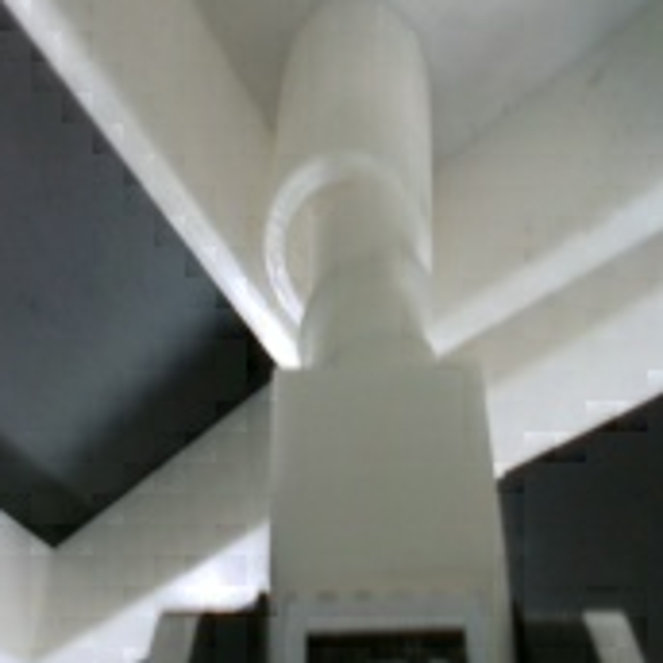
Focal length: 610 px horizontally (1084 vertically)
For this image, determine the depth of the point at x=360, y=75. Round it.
5 inches

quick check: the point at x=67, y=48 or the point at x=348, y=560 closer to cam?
The point at x=348, y=560

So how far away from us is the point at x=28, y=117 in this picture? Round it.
6 inches

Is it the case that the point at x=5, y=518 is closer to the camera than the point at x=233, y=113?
No

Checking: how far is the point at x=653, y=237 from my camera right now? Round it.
5 inches

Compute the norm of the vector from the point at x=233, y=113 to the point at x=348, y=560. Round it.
3 inches

